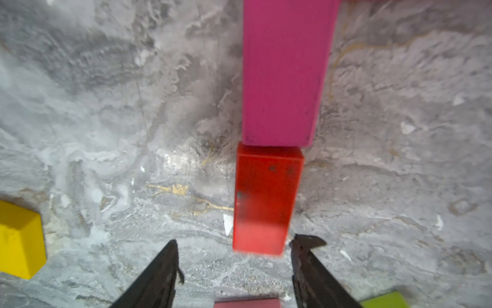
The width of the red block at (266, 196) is 2.8 cm.
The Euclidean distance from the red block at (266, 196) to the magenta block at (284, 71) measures 5.0 cm.
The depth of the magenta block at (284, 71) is 5.8 cm.
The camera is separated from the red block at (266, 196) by 8.1 cm.
